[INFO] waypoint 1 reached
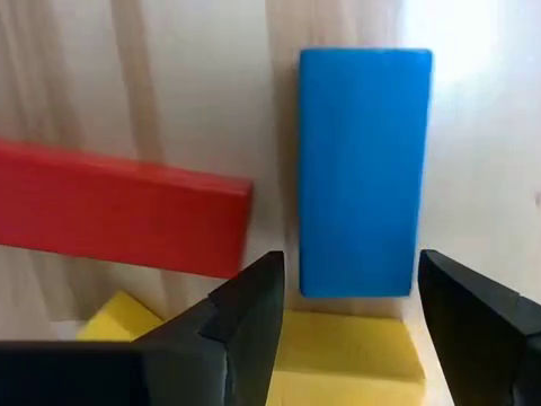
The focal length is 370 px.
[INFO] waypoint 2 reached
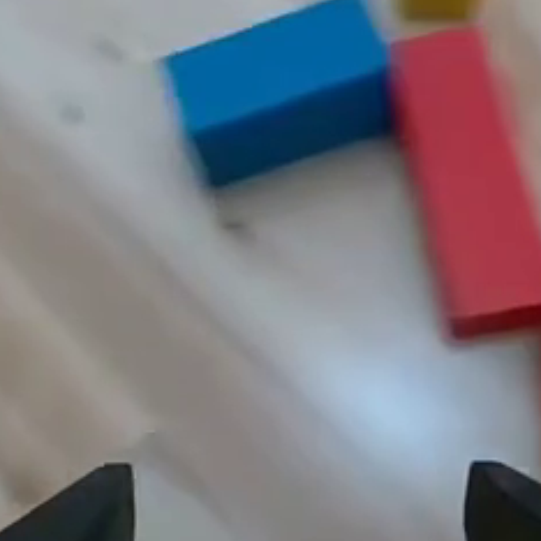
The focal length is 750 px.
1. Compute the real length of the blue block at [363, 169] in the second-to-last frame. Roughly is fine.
About 2 inches.
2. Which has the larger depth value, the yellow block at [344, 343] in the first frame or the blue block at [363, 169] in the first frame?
The yellow block.
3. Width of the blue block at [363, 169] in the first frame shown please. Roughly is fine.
About 1 inch.
